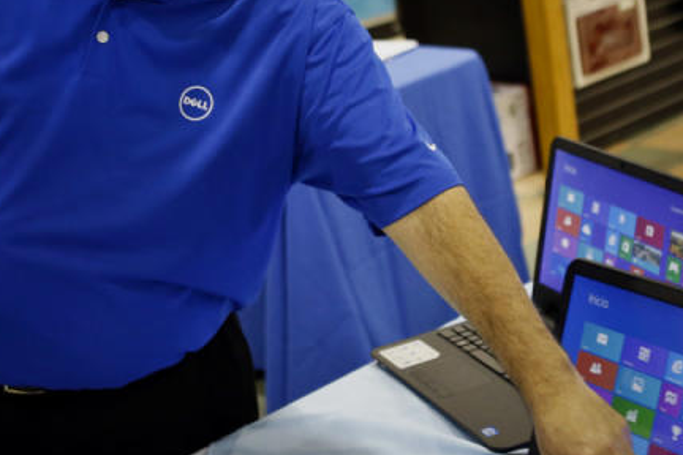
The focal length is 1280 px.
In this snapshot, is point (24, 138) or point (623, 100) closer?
point (24, 138)

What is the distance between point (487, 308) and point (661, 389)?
0.67 feet

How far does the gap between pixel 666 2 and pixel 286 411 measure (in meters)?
3.77

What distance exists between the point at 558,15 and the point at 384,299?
6.04 ft

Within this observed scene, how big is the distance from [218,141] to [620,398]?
55 centimetres

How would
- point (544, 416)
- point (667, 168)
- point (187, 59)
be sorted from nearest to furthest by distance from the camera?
point (544, 416) < point (187, 59) < point (667, 168)

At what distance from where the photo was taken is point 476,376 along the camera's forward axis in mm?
1771

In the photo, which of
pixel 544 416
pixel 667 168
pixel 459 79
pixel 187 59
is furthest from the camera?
pixel 667 168

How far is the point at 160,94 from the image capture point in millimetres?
1544

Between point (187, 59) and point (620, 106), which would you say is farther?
point (620, 106)

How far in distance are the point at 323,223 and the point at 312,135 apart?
126 centimetres

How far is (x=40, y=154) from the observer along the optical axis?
1520 mm

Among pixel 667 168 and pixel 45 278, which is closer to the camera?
pixel 45 278

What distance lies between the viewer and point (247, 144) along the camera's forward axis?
1565 mm

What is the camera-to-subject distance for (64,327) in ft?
5.14

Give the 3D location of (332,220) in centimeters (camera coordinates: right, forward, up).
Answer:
(-2, 286, 2)

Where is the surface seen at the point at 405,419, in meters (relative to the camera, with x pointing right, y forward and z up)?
(0.08, 1.68, -0.25)

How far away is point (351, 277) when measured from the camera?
9.44ft

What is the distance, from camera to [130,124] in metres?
1.54

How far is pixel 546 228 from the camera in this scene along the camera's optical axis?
1.91 meters

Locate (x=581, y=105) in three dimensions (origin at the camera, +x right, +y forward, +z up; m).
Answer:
(0.88, 4.67, 0.45)

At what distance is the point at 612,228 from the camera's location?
1807 mm

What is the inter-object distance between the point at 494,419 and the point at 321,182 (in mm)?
372
